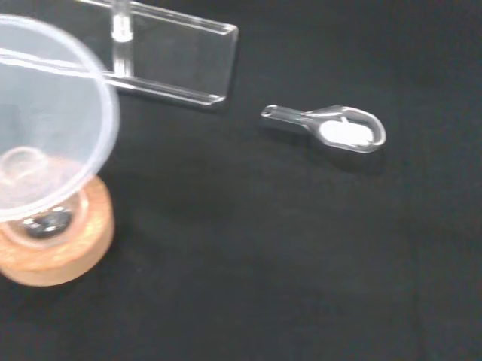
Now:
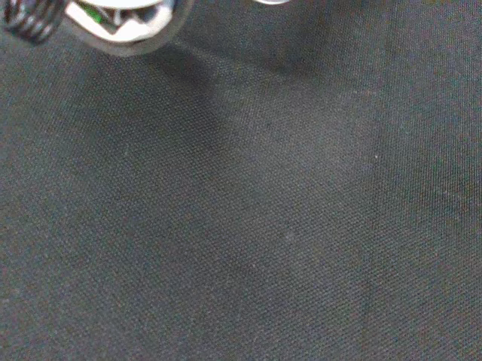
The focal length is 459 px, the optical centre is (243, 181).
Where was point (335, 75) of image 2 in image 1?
[392, 170]
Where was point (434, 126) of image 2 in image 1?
[429, 185]
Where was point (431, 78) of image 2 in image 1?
[425, 168]
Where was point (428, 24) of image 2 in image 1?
[421, 148]
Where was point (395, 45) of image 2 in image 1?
[410, 157]
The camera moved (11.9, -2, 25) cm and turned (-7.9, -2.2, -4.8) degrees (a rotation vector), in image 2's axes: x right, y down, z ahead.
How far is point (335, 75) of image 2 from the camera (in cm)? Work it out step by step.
In image 1: (392, 170)
Lens distortion: small
Corrected for the turn = (392, 170) rotated by (7.9, 2.2, 4.8) degrees = (417, 119)
Disparity in x = 417 - 335 = 82 px
Pixels from centre = 417 - 243 = 174 px
Depth = (focal length × move right - pixels from centre × move ahead) / disparity = (459 × 11.9 - 174 × 25) / 82 = (5462.1 - 4350) / 82 = 1112.1 / 82 = 13.6 cm
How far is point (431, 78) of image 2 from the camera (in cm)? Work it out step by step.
In image 1: (425, 168)
Lens distortion: small
Corrected for the turn = (425, 168) rotated by (7.9, 2.2, 4.8) degrees = (451, 120)
Disparity in y = 120 - 78 = 42 px
Pixels from centre = 120 - 181 = -61 px
Depth = (focal length × move down - pixels from centre × move ahead) / disparity = (459 × (-2) - (-61) × 25) / 42 = (-918 - (-1525)) / 42 = 607 / 42 = 14.5 cm
